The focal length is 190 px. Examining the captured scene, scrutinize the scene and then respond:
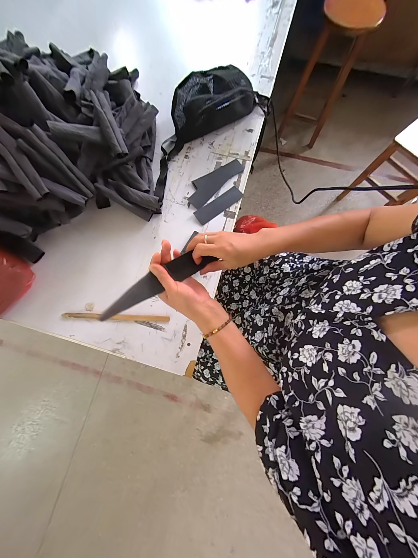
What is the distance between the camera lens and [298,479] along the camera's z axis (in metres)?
0.20

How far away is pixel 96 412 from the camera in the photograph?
3.760ft

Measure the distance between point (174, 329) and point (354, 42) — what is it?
6.392 feet

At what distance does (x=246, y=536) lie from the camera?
1022 millimetres

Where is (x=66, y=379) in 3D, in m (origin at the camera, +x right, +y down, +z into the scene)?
(-0.908, 0.640, 1.207)

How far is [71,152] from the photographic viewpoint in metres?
0.43

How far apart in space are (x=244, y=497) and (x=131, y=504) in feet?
2.11

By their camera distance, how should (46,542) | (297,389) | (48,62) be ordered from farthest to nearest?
(46,542) → (48,62) → (297,389)

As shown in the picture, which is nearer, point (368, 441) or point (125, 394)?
point (368, 441)

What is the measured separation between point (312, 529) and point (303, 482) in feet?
0.12

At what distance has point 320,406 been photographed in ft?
0.72

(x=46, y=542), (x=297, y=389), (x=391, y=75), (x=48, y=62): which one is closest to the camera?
(x=297, y=389)

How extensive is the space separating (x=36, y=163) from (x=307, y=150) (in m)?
1.78

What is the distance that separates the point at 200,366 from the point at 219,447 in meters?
0.84

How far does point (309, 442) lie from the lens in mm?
198

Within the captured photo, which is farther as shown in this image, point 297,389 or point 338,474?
point 297,389

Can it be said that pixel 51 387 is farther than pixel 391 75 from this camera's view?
No

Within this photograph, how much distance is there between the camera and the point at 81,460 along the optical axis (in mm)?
1112

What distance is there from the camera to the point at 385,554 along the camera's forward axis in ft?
0.44

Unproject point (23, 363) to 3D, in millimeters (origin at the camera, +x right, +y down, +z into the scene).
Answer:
(-1214, 555, 1244)

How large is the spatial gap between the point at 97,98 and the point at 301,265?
2.223 ft

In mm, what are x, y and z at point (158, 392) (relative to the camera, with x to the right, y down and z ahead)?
(-310, 700, 1174)

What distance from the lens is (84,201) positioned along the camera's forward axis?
452mm
